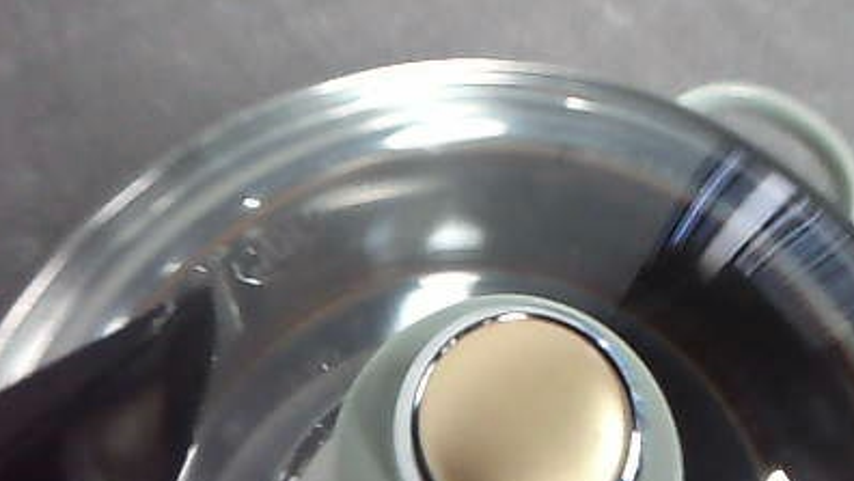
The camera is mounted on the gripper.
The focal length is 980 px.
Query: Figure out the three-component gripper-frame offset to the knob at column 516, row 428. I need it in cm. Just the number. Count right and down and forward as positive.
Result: [-0.6, +4.4, +3.3]
